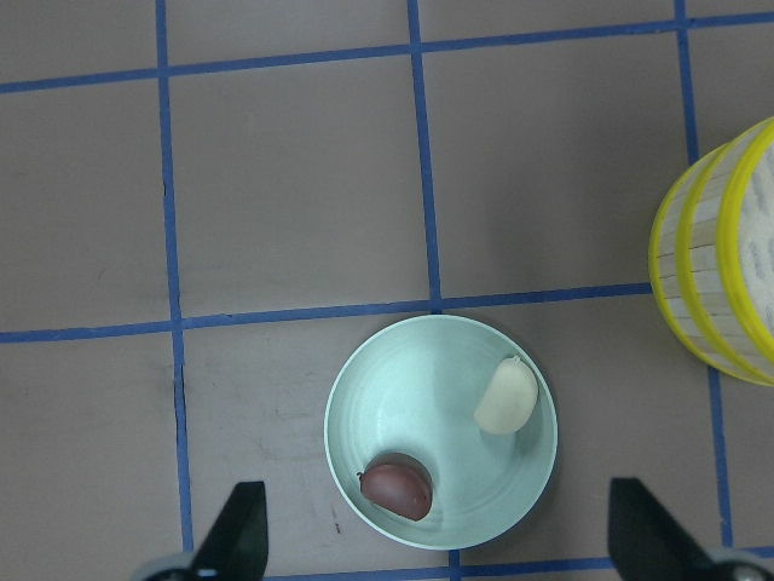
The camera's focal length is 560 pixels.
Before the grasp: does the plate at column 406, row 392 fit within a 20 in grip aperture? Yes
